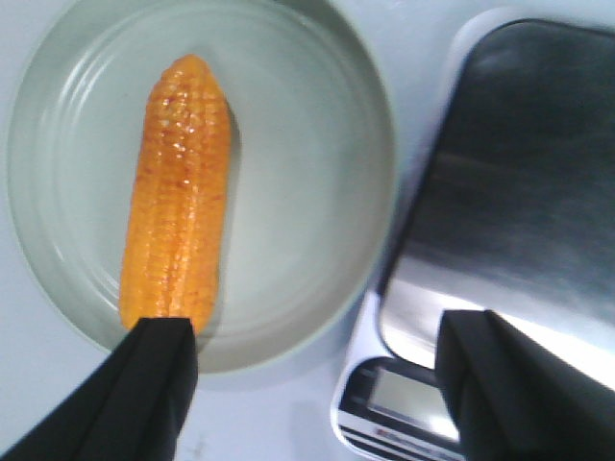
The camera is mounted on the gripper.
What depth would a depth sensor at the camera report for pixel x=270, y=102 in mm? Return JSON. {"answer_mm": 232}
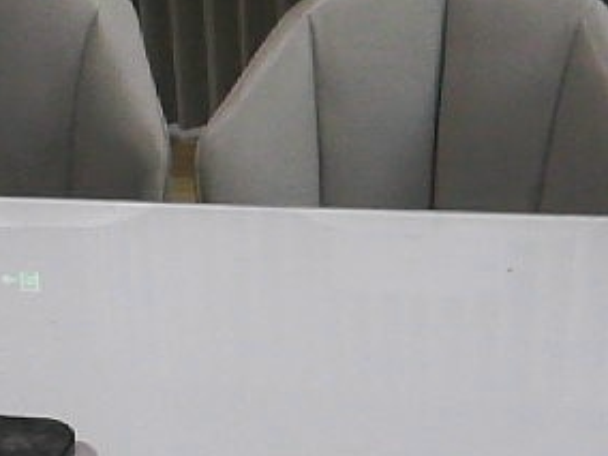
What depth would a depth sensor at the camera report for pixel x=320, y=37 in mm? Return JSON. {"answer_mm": 1178}
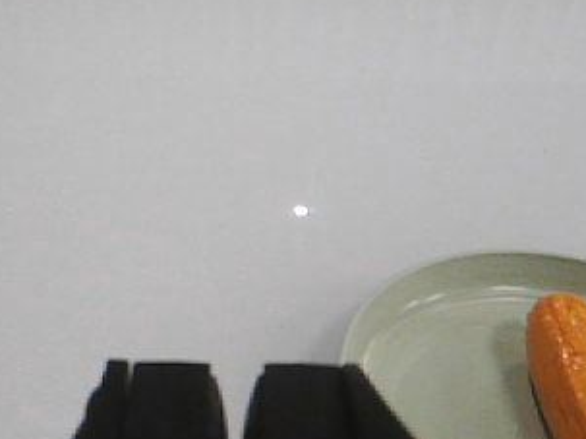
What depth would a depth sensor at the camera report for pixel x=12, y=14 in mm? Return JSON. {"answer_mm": 762}
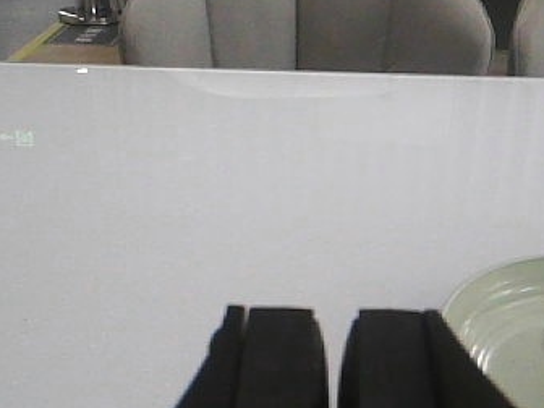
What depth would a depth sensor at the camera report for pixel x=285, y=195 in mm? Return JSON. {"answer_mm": 589}
